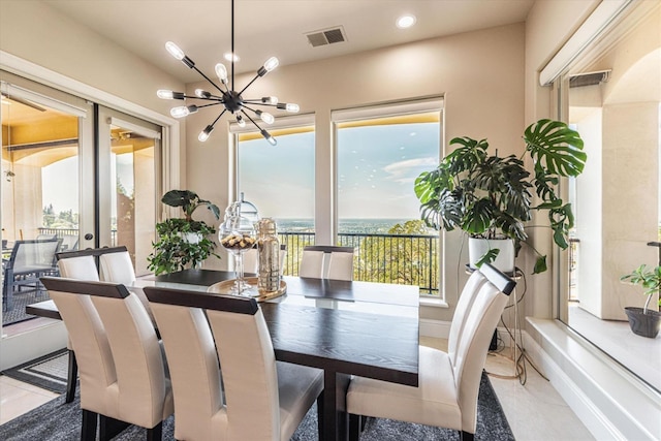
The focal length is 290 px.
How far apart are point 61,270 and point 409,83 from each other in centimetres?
341

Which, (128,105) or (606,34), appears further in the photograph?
(128,105)

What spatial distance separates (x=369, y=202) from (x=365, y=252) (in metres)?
0.64

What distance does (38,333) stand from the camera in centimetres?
264

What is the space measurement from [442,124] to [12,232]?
13.6 ft

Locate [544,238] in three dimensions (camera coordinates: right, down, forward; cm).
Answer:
(191, 16, 260)

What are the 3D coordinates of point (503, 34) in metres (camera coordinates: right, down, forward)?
(1.70, -1.83, 2.88)

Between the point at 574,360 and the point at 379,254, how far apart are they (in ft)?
6.73

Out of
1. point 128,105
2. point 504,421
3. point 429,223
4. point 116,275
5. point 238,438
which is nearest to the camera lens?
point 238,438

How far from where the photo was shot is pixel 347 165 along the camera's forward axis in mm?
3539

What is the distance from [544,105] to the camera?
2.61 metres

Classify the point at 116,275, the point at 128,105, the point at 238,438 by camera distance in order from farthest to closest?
the point at 128,105
the point at 116,275
the point at 238,438

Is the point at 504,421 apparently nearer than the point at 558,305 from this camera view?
Yes

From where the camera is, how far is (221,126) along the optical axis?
155 inches

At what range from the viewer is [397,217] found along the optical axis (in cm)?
343

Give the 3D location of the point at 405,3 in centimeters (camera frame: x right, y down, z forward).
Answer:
(66, -192, 259)

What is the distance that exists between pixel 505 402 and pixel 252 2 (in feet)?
12.3

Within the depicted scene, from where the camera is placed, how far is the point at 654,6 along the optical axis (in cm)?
159

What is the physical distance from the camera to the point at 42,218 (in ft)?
9.02

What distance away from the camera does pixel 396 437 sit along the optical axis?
1.67 m

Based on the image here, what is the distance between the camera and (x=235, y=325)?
97 cm

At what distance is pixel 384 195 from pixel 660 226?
2198 millimetres

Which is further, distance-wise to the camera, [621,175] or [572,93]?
[572,93]
